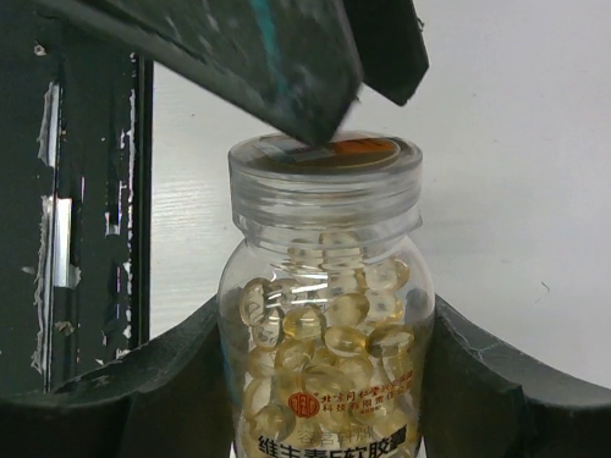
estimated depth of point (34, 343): 35.8 centimeters
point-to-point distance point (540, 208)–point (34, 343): 40.0 centimeters
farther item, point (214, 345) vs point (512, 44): point (512, 44)
